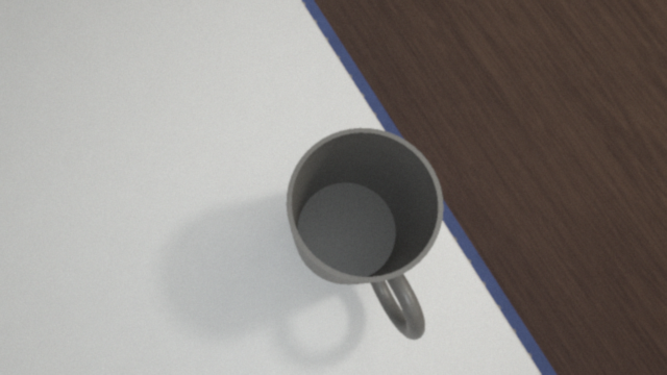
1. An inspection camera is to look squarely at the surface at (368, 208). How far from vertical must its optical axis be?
Around 0 deg.
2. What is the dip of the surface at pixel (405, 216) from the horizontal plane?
Around 89 deg.
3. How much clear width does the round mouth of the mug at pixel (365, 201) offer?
Around 8 centimeters.
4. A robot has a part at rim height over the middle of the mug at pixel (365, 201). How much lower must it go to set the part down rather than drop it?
Around 10 centimeters.
